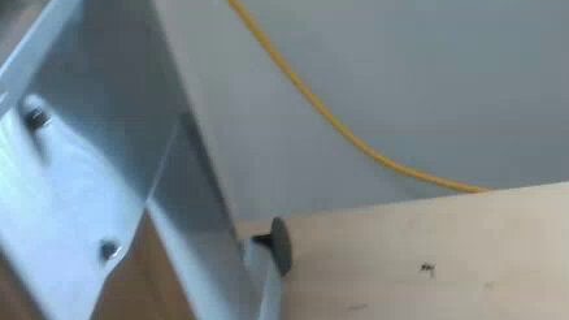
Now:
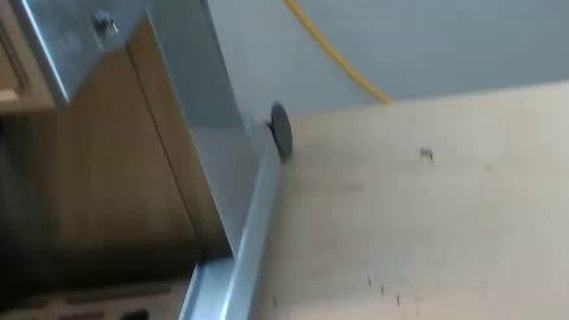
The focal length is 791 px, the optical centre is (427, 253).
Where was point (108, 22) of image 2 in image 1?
[113, 244]
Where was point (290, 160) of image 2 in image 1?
[291, 274]
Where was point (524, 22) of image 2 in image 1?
[520, 86]
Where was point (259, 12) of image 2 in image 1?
[254, 82]
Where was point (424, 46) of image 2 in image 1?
[420, 110]
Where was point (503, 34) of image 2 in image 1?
[499, 98]
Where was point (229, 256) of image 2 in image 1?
out of view
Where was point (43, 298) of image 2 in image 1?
out of view
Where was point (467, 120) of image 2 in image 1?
[468, 227]
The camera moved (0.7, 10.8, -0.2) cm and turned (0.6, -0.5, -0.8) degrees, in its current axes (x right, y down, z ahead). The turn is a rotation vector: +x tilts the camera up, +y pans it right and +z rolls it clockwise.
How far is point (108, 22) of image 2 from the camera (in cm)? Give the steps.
In image 1: (113, 244)
Lens distortion: small
With the camera's turn undone = (113, 244) rotated by (-0.6, 0.5, 0.8) degrees = (121, 248)
Shift in y = 248 - 22 = 226 px
Pixels from centre = 248 - 253 = -5 px
Depth = (focal length * move down - pixels from centre * move ahead) / shift = (791 * 10.8 - (-5) * (-0.2)) / 226 = (8542.8 - 1) / 226 = 8541.8 / 226 = 37.8 cm
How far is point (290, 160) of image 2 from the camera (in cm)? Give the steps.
In image 1: (291, 274)
Lens distortion: small
With the camera's turn undone = (291, 274) rotated by (-0.6, 0.5, 0.8) degrees = (298, 280)
Shift in y = 280 - 160 = 120 px
Pixels from centre = 280 - 253 = 27 px
Depth = (focal length * move down - pixels from centre * move ahead) / shift = (791 * 10.8 - 27 * (-0.2)) / 120 = (8542.8 - (-5.4)) / 120 = 8548.2 / 120 = 71.2 cm
